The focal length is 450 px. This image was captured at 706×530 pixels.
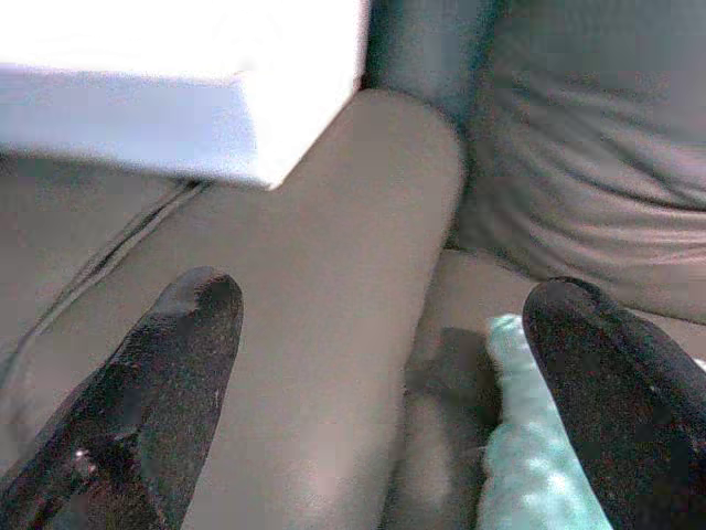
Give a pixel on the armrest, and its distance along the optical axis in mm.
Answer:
(320,277), 335 mm

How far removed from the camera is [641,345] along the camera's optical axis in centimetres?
6.9

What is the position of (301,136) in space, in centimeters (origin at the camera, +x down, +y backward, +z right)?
(-12.0, -41.6, -4.9)

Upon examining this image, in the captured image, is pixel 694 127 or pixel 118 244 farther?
pixel 694 127

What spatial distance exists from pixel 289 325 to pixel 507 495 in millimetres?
187

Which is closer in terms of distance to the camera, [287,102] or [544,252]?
[287,102]

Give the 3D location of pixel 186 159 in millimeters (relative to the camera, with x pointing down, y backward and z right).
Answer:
(-89, -375, -141)

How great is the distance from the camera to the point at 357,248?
0.374m

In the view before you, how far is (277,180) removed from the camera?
1.265 ft

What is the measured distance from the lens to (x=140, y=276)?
30.9 cm

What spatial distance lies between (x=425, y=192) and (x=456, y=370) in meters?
0.195

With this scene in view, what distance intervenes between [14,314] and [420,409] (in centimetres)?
31.3

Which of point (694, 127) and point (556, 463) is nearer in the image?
point (556, 463)

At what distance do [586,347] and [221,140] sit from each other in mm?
327

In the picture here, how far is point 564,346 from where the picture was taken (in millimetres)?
87

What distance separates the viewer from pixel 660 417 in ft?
0.201

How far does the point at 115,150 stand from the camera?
38.2cm

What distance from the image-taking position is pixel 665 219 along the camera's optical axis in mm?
538
